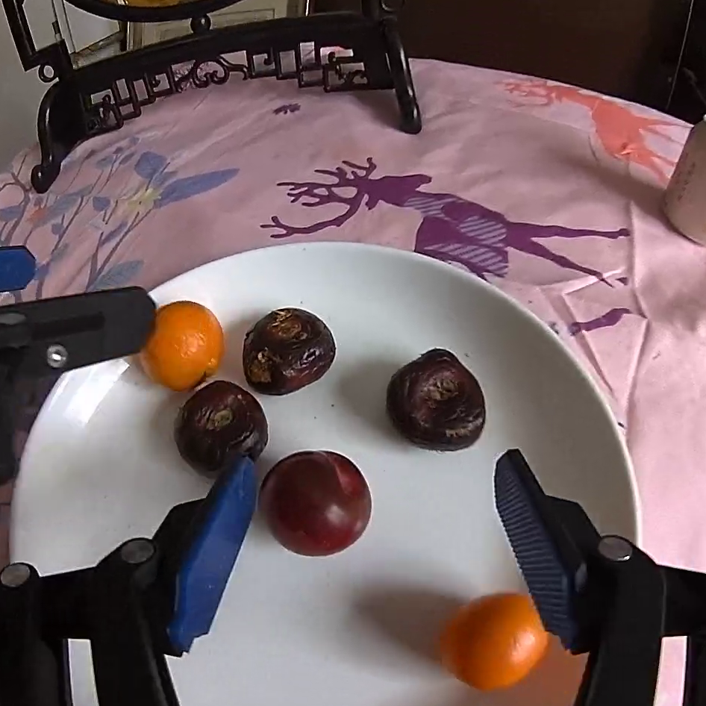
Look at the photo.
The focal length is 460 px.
Prompt: Tell me: is the chestnut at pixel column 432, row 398 closer to or farther from the camera than the small orange at pixel column 495, row 638?
Response: Farther.

Prompt: In image coordinates, must the small orange at pixel column 495, row 638 move up or down to reach the chestnut?
Response: Up.

Prompt: Which way must the small orange at pixel column 495, row 638 move to be centred horizontally in the photo, right or left?
Response: Left.

Prompt: The chestnut narrower than 5 cm?
Response: Yes.

